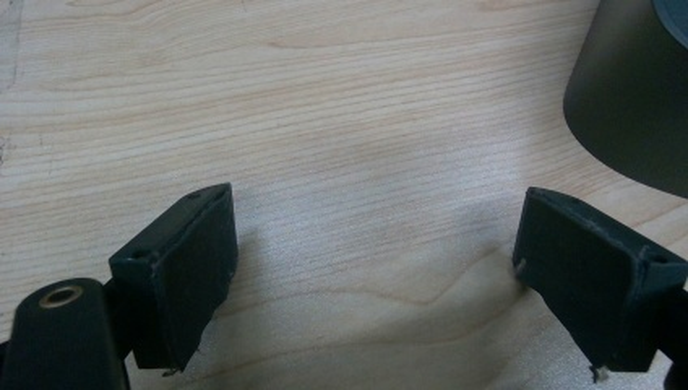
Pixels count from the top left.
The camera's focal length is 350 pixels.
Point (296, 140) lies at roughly 14.9 cm from the camera.
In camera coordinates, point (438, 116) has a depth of 15.6 cm.
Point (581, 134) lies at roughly 15.5 cm from the camera.
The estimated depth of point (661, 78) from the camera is 11.5 cm.
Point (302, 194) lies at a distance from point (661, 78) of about 12.9 cm.
